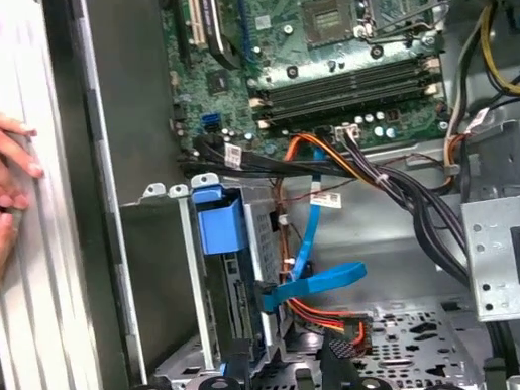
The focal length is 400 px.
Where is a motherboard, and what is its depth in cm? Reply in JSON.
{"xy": [286, 45], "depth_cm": 36.7}
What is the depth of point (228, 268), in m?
0.244
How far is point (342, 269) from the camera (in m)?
0.214
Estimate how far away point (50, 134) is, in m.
0.459
